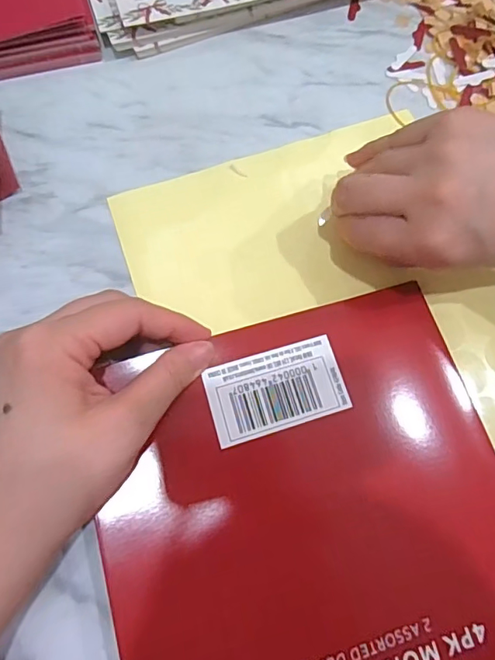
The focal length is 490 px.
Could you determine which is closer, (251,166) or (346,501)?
(346,501)

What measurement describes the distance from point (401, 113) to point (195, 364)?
0.225 metres

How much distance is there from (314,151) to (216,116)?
0.235 feet

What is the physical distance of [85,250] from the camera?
0.290m

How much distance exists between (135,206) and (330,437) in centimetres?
17.6

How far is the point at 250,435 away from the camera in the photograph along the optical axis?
255 millimetres

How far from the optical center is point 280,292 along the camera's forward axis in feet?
0.956

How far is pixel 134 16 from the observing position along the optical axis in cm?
30.7

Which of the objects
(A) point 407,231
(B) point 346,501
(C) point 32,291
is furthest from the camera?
(C) point 32,291

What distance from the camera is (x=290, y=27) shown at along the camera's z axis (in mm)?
344

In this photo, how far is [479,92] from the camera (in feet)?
1.081

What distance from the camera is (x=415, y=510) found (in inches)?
9.93

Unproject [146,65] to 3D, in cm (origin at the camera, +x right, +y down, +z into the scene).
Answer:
(-7.1, -18.6, 32.3)

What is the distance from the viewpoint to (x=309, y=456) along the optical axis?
257mm

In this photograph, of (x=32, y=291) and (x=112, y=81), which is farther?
(x=112, y=81)

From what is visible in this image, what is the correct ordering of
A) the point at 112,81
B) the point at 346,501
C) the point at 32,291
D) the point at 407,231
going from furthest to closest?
1. the point at 112,81
2. the point at 32,291
3. the point at 346,501
4. the point at 407,231

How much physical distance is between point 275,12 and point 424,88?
12.2 cm

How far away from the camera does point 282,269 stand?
295mm

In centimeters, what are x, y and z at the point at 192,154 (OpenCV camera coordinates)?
(-3.6, -11.6, 31.1)

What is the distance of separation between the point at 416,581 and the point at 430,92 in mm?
300

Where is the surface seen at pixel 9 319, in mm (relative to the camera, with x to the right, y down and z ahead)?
(-134, -8, 281)

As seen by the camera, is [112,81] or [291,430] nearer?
[291,430]

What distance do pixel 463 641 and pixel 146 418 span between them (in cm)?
17.2
